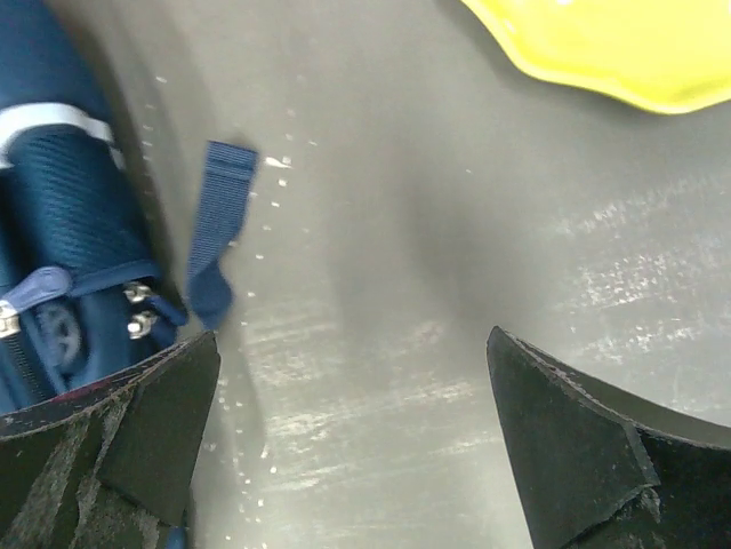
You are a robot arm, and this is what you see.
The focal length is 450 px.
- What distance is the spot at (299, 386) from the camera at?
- It's about 238 mm away.
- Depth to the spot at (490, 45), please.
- About 200 mm from the camera.
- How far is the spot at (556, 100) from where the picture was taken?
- 192 mm from the camera.
